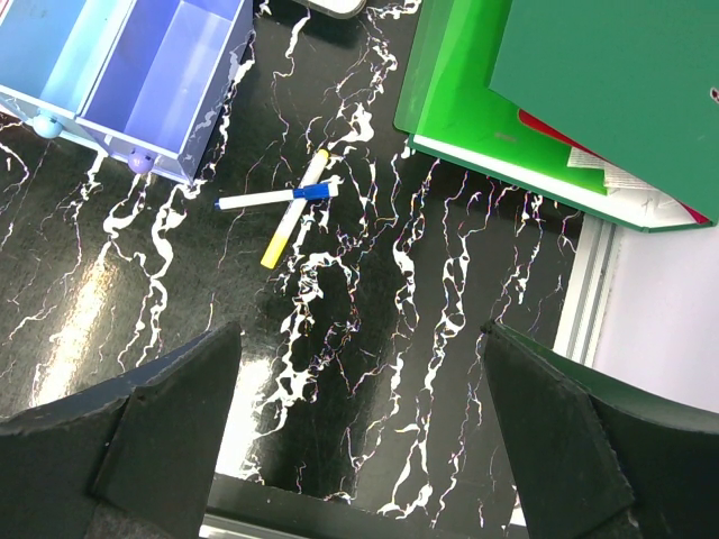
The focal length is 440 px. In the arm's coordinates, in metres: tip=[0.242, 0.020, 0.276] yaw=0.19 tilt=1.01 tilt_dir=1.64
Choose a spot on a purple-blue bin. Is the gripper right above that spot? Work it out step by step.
Purple-blue bin: pixel (169, 79)
Going straight down, the gripper lands at: (308, 332)
Gap right in the image ≈ -0.133 m
Gap up in the image ≈ 0.231 m
Image right, in the arm's axes = (cos(yaw), sin(yaw)) = (cos(0.19), sin(0.19)) = (0.982, 0.189)
Image up, in the arm's axes = (-sin(yaw), cos(yaw)) = (-0.189, 0.982)
Move = gap right * image right + gap up * image up = -0.133 * (0.982, 0.189) + 0.231 * (-0.189, 0.982) = (-0.174, 0.202) m
New position = tip + move = (0.242, 0.020) + (-0.174, 0.202) = (0.068, 0.222) m
Distance to move = sqrt((-0.174)^2 + 0.202^2) = 0.267 m
Lined up (within 0.02 m)? 0.267 >= 0.02, so no
